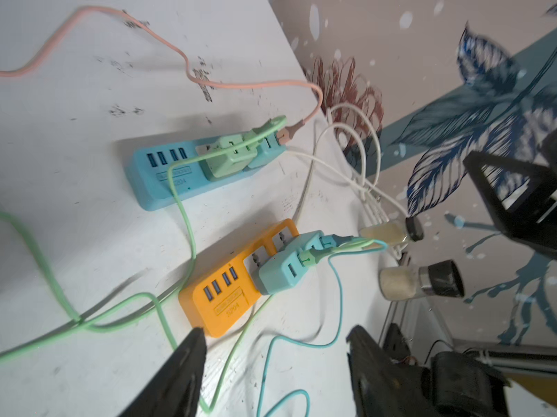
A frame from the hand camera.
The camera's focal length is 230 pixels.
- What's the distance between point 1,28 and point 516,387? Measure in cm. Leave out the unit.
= 64.7
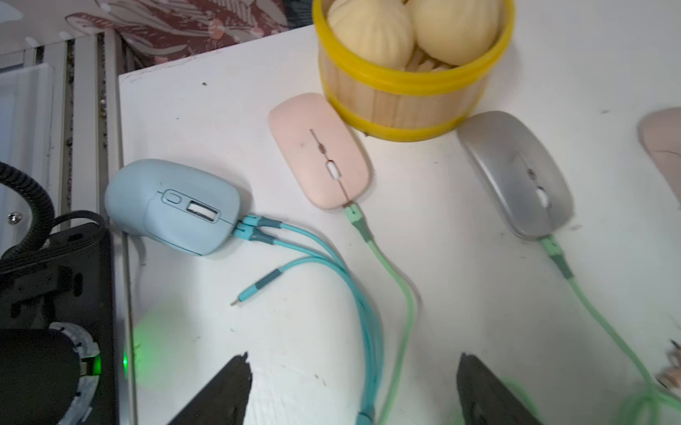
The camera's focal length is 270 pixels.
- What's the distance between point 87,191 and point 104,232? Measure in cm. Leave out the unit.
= 5.3
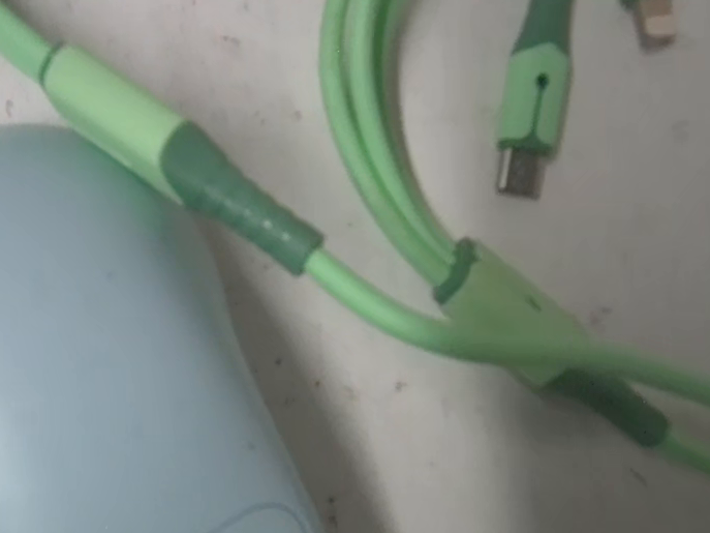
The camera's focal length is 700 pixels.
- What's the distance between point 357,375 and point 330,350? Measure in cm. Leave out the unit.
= 0.6
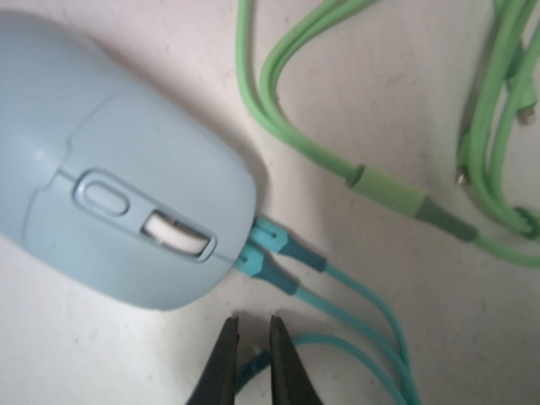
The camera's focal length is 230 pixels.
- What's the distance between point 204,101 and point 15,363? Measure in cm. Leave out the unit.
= 12.2
